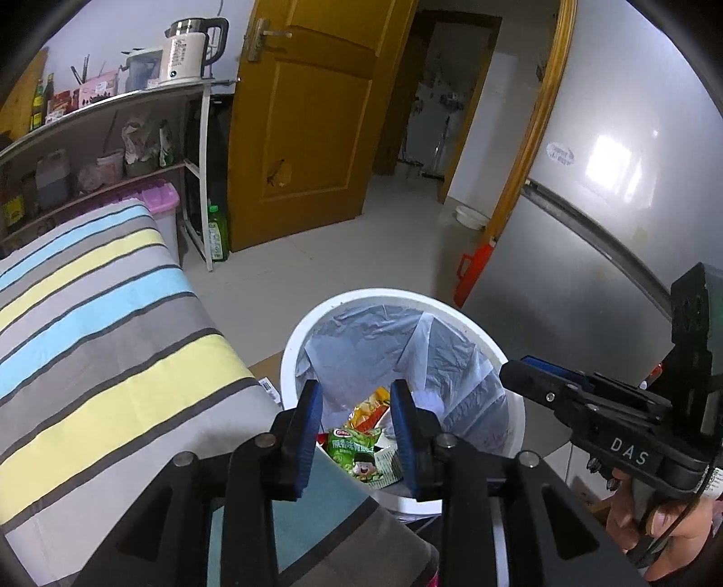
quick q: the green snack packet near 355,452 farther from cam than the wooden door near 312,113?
Nope
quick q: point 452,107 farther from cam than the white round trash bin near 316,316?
Yep
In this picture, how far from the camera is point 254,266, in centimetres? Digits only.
108.4
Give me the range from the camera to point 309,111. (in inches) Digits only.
35.6
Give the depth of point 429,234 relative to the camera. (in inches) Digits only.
67.6
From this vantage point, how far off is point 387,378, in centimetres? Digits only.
40.1
